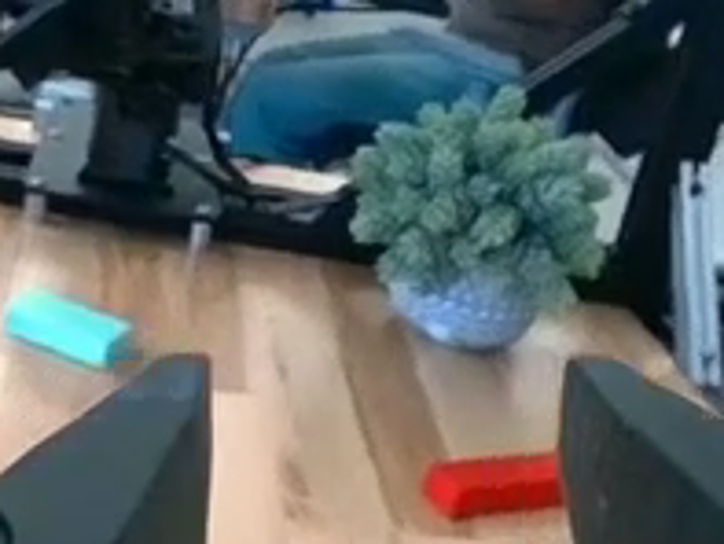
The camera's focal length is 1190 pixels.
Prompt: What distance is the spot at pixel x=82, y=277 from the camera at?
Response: About 67.4 centimeters.

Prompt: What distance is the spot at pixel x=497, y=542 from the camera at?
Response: About 52.9 centimeters.

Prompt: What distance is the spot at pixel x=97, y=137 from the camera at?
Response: About 75.0 centimeters.

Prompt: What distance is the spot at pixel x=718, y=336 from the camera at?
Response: About 75.9 centimeters.

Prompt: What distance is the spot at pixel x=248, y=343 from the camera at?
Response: About 64.5 centimeters.

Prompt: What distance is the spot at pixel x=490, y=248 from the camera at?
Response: About 63.6 centimeters.

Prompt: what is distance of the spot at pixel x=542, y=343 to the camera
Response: About 73.6 centimeters.

